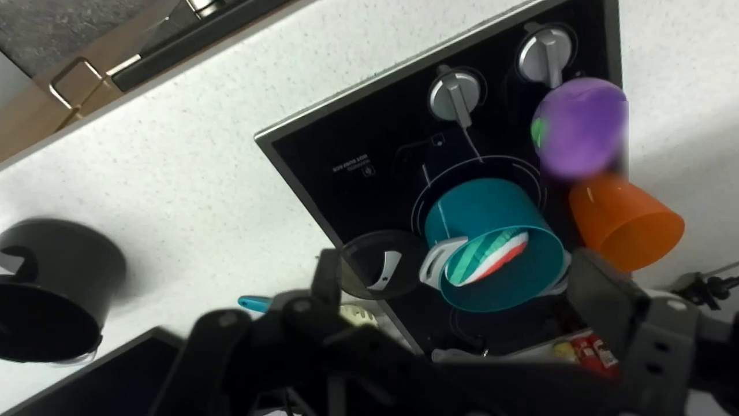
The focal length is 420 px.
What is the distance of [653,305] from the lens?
0.116m

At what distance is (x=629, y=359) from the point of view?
0.087m

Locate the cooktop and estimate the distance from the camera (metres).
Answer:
(357, 145), 0.365 metres

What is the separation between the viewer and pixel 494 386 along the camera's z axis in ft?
0.288

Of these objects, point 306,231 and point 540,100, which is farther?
point 306,231

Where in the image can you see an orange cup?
(606, 208)

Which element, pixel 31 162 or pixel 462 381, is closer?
pixel 462 381

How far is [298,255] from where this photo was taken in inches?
18.00

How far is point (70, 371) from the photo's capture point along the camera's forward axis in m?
0.544

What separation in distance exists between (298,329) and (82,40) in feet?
4.394

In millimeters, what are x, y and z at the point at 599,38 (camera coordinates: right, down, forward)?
(178, -133, 331)

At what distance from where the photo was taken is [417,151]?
0.377m

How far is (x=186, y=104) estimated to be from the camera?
328mm

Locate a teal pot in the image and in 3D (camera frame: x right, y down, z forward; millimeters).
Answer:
[478,208], at (92, 0, 363)

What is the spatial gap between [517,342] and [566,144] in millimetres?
413

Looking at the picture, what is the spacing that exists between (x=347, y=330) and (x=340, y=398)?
0.016 m

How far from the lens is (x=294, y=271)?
0.474 meters

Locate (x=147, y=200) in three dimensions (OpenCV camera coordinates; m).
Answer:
(-0.201, -0.007, 0.382)

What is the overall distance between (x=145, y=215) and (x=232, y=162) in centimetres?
10.4

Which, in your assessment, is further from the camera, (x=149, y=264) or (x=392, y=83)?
(x=149, y=264)
